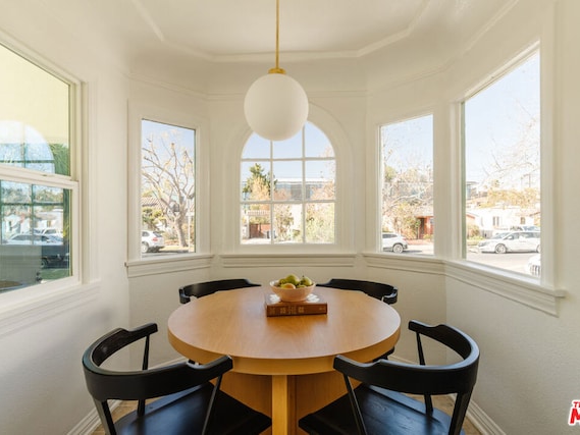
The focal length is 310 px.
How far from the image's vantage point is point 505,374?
167 centimetres

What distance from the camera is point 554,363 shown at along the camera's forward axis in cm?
137

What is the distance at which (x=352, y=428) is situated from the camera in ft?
3.84

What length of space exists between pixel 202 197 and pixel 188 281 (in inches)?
29.4

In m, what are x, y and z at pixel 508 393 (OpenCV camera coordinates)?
(1.16, 0.94, 1.64)

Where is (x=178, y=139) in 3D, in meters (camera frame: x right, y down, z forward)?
(-0.96, -0.68, 2.69)

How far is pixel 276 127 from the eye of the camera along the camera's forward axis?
1566 mm

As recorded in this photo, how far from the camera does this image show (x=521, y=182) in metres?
1.67

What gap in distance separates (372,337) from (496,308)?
96 centimetres

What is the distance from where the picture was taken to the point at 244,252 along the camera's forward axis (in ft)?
9.29

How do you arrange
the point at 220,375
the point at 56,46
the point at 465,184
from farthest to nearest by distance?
the point at 465,184 > the point at 56,46 > the point at 220,375

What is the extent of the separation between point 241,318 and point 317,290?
740 millimetres

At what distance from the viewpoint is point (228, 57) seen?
250cm

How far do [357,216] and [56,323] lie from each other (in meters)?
2.21

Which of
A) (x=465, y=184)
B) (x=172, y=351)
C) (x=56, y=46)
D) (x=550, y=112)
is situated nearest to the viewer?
(x=550, y=112)

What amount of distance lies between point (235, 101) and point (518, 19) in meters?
2.06

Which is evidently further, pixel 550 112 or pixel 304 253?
pixel 304 253

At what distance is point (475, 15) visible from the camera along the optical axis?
183 cm

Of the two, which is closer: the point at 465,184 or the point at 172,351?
the point at 465,184

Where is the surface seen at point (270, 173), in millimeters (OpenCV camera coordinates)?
(-179, -407, 2864)

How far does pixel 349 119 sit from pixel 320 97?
0.33m

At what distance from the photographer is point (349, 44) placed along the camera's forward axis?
91.9 inches

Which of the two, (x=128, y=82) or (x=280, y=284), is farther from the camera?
(x=128, y=82)
